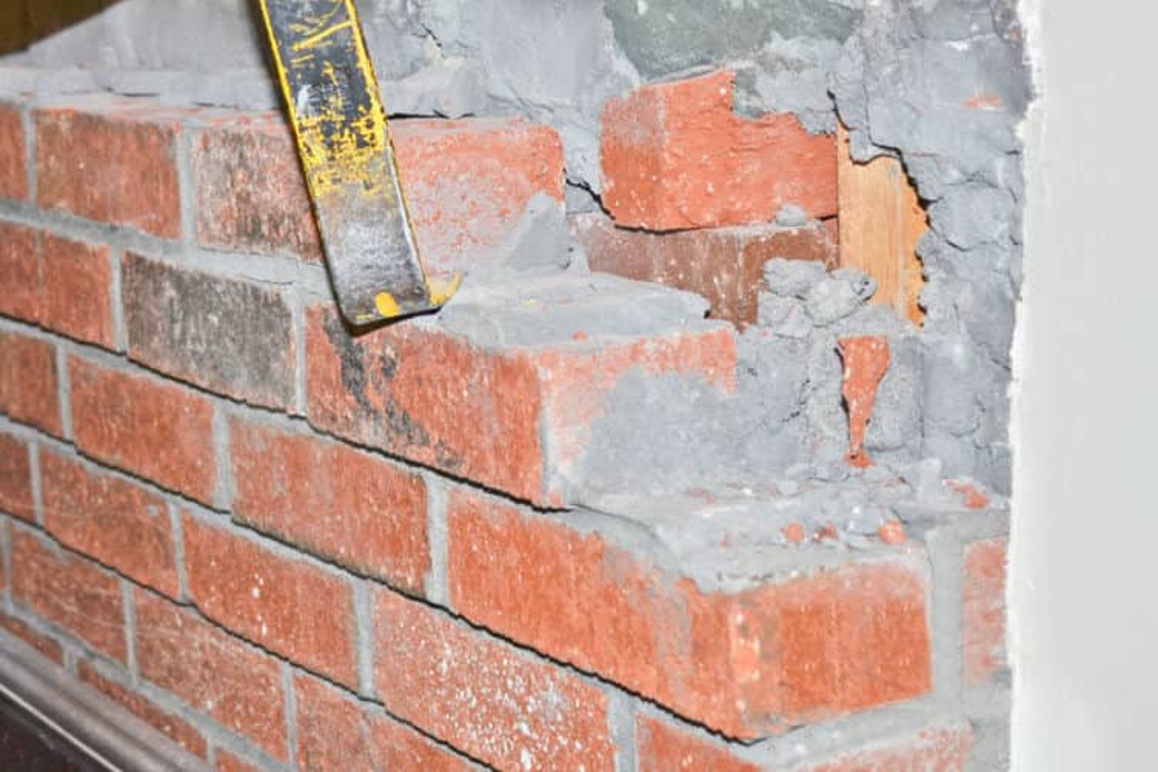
Measure how far the spot at (884, 470) and the wooden stud at (883, 228) are from each other. About 0.11 meters
I'd like the distance from the camera to the red brick at (693, 627). About 1.12 meters
How far does the wooden stud lie from the point of view of this shot? About 1.21 meters
camera to the dark red brick at (706, 258) distance pls About 1.24 meters
Estimate the camera's range to the spot at (755, 518). About 1.16 meters
Distance of the spot at (562, 305) from the lens? About 1.22 meters
How far is the spot at (884, 470) from where the picture was taken? About 1.21 meters
